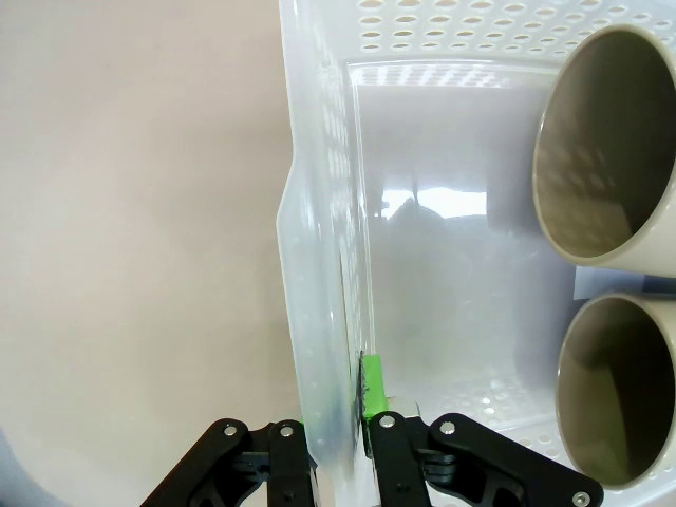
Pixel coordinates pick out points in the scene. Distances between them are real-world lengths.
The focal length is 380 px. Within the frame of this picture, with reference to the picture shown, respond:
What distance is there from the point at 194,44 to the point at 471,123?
138 mm

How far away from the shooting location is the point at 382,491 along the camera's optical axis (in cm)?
7.4

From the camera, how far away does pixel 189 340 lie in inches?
7.95

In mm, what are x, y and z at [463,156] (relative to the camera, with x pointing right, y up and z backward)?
(56, 45, -160)

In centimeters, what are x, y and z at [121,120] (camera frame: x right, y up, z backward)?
(-11.6, 7.4, -17.4)

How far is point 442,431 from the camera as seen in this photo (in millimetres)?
93

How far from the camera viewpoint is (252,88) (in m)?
0.164

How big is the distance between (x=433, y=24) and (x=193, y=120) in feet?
0.392

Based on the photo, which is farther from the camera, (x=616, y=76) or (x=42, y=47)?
(x=42, y=47)

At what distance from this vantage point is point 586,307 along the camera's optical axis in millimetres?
148

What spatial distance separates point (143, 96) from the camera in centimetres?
17.0

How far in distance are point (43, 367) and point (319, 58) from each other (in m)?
0.298

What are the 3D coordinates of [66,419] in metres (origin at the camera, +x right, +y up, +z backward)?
(-0.225, -0.134, -0.241)

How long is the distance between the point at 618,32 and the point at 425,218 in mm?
115

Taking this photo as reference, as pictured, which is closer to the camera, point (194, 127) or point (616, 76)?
point (616, 76)

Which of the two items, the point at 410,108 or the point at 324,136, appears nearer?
the point at 324,136

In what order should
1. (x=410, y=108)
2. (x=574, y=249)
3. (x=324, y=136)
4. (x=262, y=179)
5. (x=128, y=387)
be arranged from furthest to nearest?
(x=128, y=387)
(x=262, y=179)
(x=410, y=108)
(x=574, y=249)
(x=324, y=136)

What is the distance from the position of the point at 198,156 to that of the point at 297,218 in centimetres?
11.6

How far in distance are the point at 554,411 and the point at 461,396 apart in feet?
0.199

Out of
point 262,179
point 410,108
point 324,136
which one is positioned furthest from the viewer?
point 262,179

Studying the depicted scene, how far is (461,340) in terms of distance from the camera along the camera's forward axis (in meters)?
0.180

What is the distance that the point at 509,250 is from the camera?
0.170m

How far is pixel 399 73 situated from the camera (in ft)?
0.485
